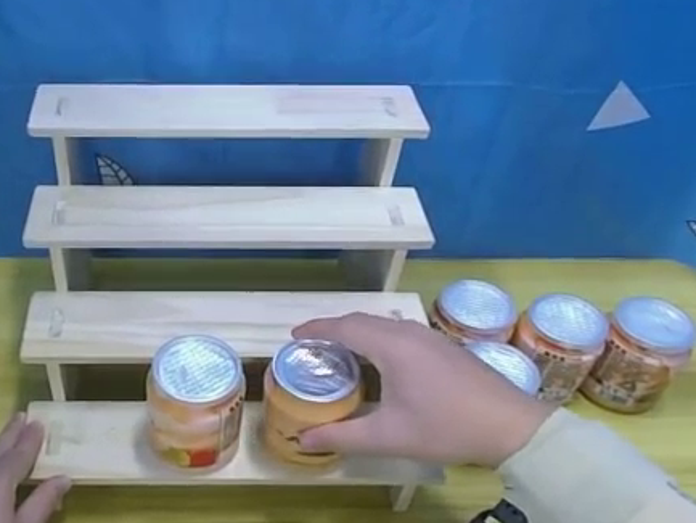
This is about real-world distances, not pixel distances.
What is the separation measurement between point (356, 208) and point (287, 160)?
127 millimetres

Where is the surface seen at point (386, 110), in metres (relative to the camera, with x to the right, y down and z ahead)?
(0.029, -0.128, 0.607)

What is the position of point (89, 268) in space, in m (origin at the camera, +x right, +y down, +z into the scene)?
(-0.250, 0.009, 0.733)

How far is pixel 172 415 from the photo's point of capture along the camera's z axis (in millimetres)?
488

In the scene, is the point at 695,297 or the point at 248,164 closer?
the point at 248,164

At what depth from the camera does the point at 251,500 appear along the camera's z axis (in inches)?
23.62

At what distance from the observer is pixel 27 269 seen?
28.65 inches

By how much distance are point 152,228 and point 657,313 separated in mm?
396

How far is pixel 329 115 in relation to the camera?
1.964 feet

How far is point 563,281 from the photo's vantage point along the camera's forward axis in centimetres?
81.7

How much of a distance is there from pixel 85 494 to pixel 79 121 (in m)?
0.313

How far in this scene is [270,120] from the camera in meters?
0.585

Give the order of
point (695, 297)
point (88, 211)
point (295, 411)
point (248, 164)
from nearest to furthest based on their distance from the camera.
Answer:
point (295, 411) < point (88, 211) < point (248, 164) < point (695, 297)

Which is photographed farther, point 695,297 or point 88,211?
point 695,297

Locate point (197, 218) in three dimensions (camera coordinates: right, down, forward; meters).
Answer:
(-0.111, -0.035, 0.572)

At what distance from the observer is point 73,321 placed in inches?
21.65

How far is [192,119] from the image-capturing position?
0.573 m

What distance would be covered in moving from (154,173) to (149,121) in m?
0.125

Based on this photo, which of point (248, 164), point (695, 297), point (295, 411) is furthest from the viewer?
point (695, 297)

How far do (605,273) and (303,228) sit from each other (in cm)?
37.9

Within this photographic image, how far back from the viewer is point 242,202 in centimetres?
59.2

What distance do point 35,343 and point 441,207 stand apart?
42.3 cm
